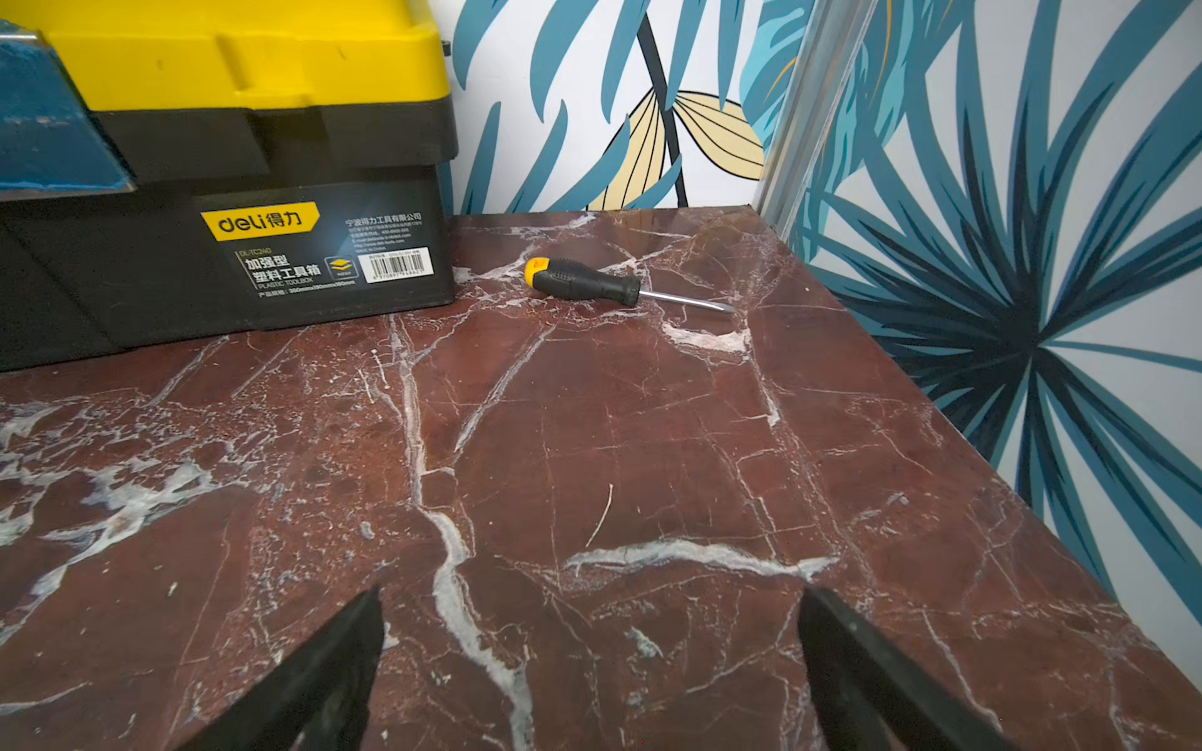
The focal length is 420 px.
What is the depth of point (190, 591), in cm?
17.8
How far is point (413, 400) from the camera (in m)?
0.25
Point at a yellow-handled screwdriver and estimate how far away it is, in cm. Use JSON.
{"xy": [561, 277], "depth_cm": 31.4}
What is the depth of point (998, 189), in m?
0.27
